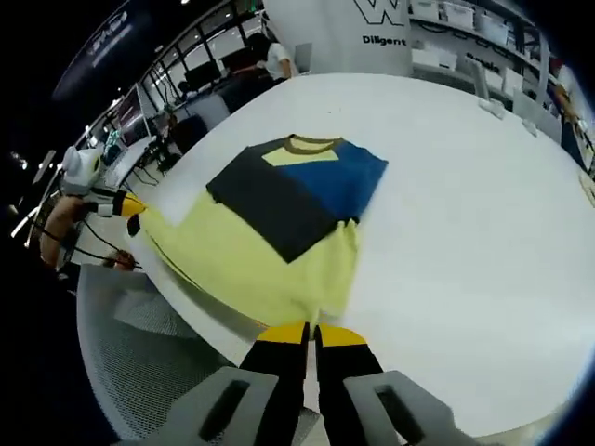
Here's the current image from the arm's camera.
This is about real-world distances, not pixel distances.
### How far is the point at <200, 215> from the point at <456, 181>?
48.7 centimetres

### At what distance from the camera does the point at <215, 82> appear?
192.5 centimetres

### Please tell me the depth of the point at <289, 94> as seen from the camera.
67.7 centimetres

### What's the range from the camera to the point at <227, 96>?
161.5 centimetres

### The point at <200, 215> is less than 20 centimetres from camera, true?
no

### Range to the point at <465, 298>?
17.4 centimetres

